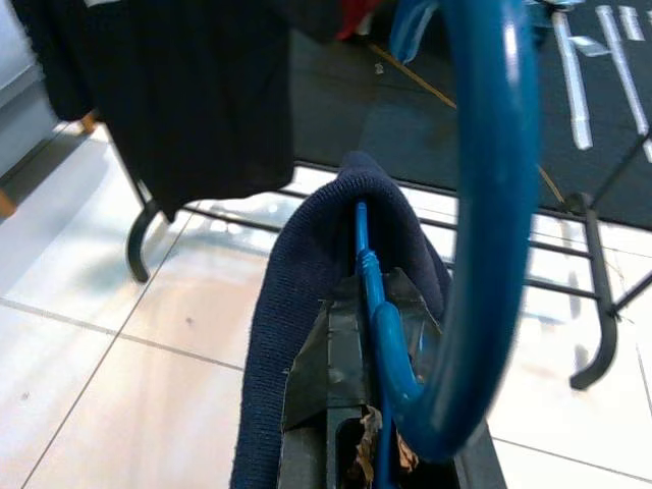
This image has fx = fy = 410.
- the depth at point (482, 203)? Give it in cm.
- Around 6.2 centimetres.
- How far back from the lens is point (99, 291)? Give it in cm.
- Around 92.0 centimetres.
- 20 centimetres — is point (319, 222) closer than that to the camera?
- Yes.
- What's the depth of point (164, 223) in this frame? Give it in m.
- Around 1.039 metres.
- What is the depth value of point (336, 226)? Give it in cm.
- Around 11.1 centimetres.
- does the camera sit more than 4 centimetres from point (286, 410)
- Yes.
